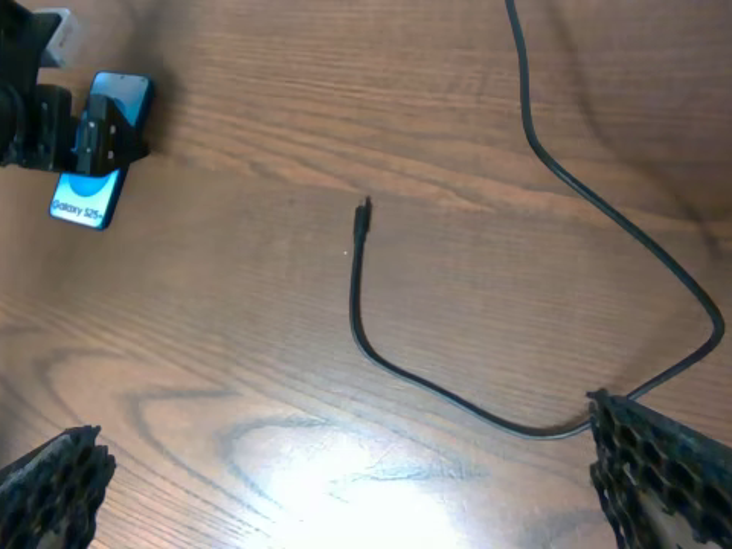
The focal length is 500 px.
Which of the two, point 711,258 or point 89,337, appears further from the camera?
point 89,337

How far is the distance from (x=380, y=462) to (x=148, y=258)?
0.878ft

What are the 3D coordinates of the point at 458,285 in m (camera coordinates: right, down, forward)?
(0.066, 0.008, 0.366)

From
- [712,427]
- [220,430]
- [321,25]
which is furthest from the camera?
[321,25]

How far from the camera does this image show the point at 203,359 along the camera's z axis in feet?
1.333

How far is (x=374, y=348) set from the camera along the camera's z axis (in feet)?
1.225

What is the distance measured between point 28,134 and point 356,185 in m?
0.259

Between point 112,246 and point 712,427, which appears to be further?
point 112,246

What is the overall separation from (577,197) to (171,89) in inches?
14.63

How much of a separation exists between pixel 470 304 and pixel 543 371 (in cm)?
6.6

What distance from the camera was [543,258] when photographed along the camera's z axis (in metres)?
0.355

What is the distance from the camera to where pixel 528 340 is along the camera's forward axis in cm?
34.9

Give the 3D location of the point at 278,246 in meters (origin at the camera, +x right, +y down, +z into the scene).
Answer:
(-0.073, -0.023, 0.406)

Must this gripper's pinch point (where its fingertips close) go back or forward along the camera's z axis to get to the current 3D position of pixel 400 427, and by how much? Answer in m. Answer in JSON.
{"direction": "forward", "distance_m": 0.265}

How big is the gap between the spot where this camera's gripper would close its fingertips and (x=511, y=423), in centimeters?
27.7

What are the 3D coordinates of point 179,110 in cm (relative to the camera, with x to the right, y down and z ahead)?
(-17.7, -15.5, 45.4)

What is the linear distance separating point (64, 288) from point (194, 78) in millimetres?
237

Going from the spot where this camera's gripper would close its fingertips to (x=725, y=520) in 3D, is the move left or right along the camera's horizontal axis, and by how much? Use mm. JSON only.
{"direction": "right", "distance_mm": 54}

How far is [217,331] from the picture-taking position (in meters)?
0.407

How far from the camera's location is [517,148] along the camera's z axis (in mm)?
372

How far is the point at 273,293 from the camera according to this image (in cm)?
40.1

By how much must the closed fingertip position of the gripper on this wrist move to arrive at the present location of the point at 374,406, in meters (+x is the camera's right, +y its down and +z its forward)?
(0.013, 0.063, 0.272)

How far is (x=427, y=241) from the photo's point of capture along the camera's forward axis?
1.237 ft

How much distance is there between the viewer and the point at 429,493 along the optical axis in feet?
1.140

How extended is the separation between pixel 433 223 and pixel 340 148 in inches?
3.98

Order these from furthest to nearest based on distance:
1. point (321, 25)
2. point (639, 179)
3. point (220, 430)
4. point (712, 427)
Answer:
point (321, 25) → point (220, 430) → point (639, 179) → point (712, 427)

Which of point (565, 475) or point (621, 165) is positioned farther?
point (621, 165)
